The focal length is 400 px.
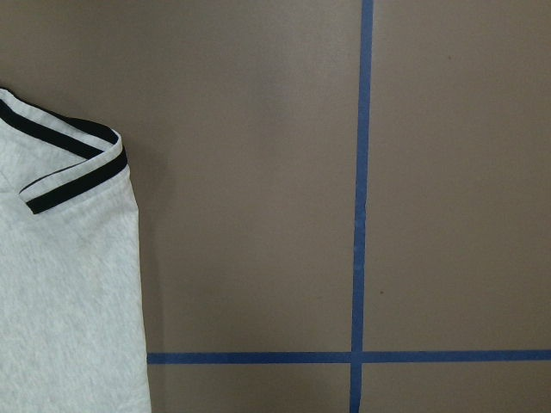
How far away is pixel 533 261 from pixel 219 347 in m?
0.29

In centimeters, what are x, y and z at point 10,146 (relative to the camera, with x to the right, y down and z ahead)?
(-21.5, -4.7, 32.1)

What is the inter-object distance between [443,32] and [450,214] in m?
0.16

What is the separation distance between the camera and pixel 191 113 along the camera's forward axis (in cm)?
33.5

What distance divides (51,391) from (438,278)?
340 millimetres

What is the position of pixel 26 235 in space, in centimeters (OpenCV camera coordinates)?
(-20.1, 2.4, 32.0)

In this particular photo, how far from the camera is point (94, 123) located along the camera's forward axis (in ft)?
1.07

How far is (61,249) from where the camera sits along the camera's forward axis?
31.4cm

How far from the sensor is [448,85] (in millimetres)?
348

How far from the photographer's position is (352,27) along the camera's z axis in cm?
34.2

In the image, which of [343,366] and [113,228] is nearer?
[113,228]

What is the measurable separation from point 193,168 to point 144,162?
0.04m

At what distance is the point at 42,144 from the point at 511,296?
42.2cm

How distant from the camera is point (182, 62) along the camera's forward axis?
1.094ft

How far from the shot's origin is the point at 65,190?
11.54 inches

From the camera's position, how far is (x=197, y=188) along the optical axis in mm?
336

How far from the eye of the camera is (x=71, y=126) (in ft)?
1.06

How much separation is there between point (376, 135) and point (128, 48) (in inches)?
8.71

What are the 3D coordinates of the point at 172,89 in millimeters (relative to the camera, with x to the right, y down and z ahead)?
(-87, -97, 333)

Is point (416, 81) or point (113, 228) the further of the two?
point (416, 81)
